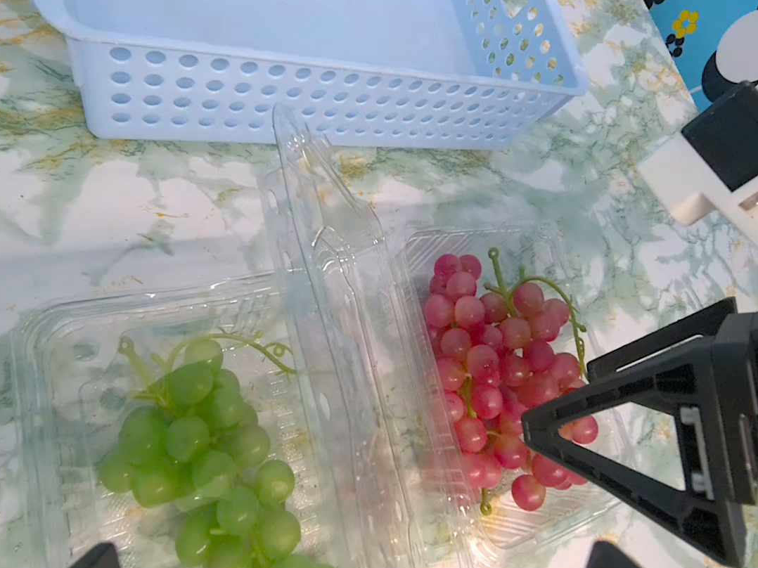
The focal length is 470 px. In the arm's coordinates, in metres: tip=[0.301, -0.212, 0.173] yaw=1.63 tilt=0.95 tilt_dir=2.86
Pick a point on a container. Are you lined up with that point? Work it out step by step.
Container: pixel (380, 16)
Where the gripper would land if it went straight down: (215, 541)
Error right in the image ≈ 0.098 m
Error up in the image ≈ 0.370 m
Image right, in the arm's axes = (cos(yaw), sin(yaw)) = (cos(1.63), sin(1.63)) = (-0.059, 0.998)
Image up, in the arm's axes = (-sin(yaw), cos(yaw)) = (-0.998, -0.059)
Move = error right * image right + error up * image up = 0.098 * (-0.059, 0.998) + 0.370 * (-0.998, -0.059) = (-0.375, 0.076) m
Goal = tip + move = (0.301, -0.212) + (-0.375, 0.076) = (-0.074, -0.136) m
Distance to move = sqrt((-0.375)^2 + 0.076^2) = 0.383 m
Lined up (within 0.02 m)? 0.383 >= 0.02, so no
